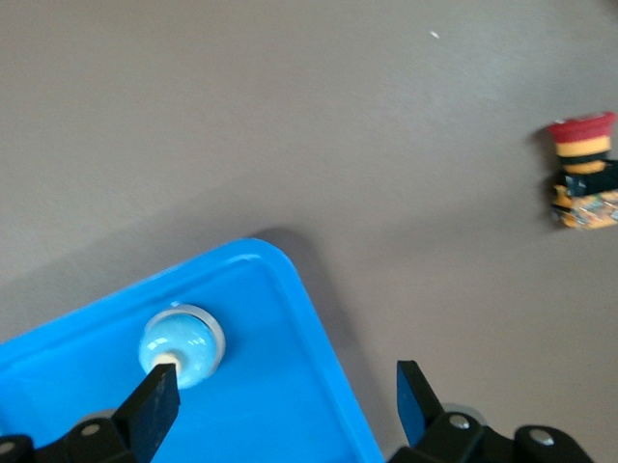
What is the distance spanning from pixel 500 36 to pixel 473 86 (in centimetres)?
3.9

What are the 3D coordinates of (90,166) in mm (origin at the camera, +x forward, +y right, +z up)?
(293, -175, 53)

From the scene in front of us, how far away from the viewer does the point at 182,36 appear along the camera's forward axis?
0.276 meters

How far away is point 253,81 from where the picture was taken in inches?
10.98

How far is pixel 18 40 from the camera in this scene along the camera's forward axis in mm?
280

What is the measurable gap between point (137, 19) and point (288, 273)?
0.718 feet

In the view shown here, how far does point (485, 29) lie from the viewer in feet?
0.877

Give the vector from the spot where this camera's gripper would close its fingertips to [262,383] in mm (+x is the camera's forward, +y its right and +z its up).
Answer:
(151, -31, -68)

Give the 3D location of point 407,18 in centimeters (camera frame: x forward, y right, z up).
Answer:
(26.8, 7.0, 15.5)

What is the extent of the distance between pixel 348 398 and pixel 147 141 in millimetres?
251

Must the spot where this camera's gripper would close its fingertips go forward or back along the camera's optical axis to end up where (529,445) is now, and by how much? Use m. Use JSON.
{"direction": "back", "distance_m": 0.071}

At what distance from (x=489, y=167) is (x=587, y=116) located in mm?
79

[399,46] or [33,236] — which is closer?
[399,46]

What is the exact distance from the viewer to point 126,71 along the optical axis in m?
0.281

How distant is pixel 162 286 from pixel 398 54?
244 mm

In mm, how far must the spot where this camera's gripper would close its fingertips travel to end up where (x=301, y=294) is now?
108

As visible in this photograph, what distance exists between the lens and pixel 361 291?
0.989 feet

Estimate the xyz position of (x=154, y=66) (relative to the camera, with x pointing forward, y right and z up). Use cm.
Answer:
(28.0, -11.9, 12.6)

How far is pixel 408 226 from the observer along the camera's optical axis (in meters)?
0.292

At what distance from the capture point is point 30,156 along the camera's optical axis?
29.4 cm

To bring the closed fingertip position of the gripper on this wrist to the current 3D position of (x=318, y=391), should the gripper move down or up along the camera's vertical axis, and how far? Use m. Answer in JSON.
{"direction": "down", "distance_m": 0.074}

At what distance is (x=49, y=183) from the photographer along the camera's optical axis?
0.974ft

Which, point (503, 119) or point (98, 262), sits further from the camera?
point (98, 262)

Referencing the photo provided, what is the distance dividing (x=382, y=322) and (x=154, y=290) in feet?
0.590
